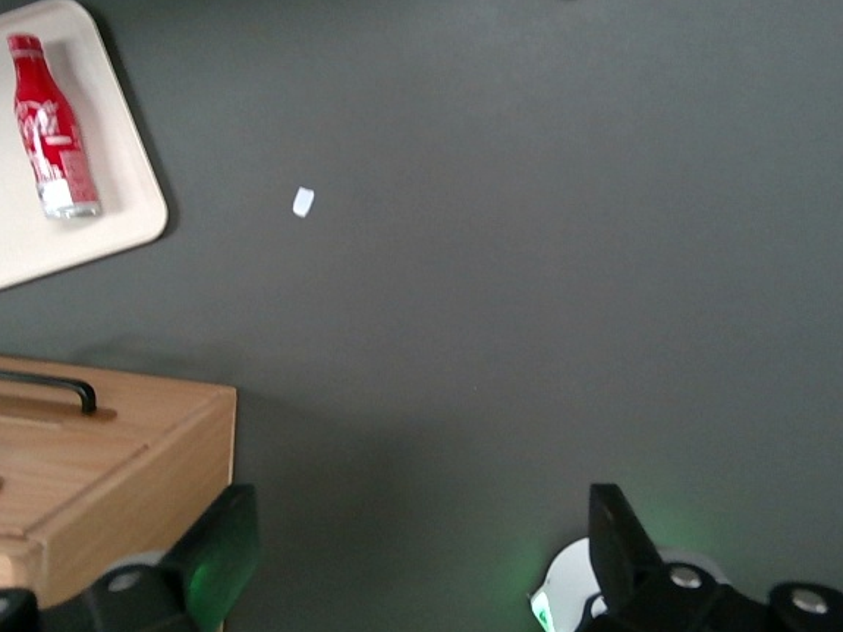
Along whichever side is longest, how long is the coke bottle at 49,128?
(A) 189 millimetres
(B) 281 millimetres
A
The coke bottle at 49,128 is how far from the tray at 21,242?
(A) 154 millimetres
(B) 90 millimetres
A
